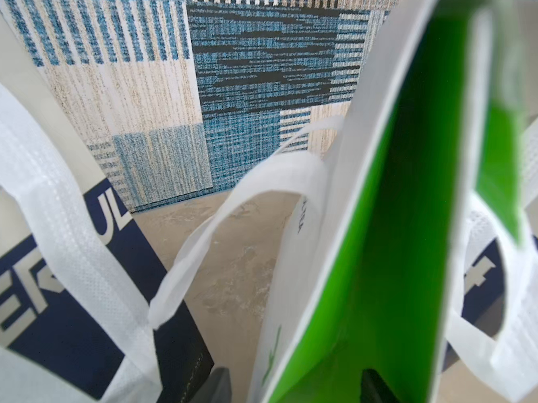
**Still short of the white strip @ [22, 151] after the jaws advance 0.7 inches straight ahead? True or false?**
True.

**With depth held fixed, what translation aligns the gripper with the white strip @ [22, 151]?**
Left: 3.7 inches, up: 2.7 inches.

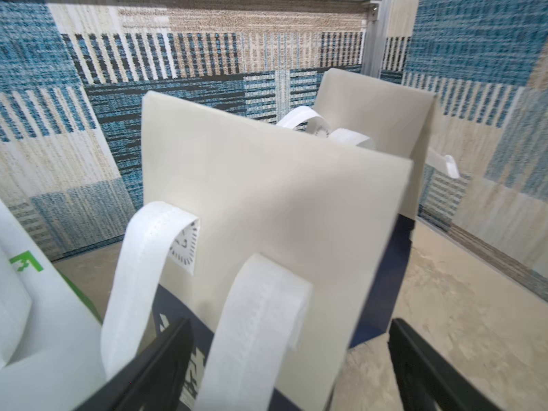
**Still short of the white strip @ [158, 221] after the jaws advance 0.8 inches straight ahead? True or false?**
True.

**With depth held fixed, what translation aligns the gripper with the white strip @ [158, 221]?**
Left: 2.5 inches, up: 1.1 inches.

